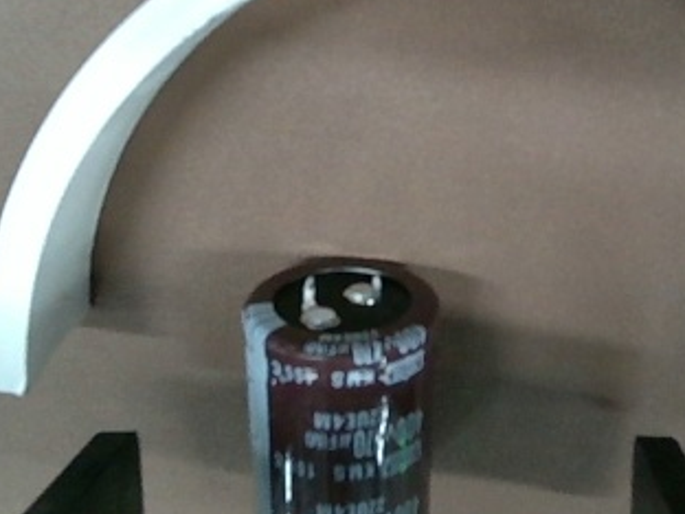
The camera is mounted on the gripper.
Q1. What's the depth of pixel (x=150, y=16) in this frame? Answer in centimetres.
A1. 11.2 cm

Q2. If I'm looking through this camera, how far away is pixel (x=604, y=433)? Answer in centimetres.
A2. 15.5 cm

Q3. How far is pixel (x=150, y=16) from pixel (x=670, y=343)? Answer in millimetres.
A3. 100 mm

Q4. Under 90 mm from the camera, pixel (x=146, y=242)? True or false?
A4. False

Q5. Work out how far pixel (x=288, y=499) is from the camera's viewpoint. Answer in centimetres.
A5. 13.7 cm

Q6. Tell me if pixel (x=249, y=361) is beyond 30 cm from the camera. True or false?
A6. False

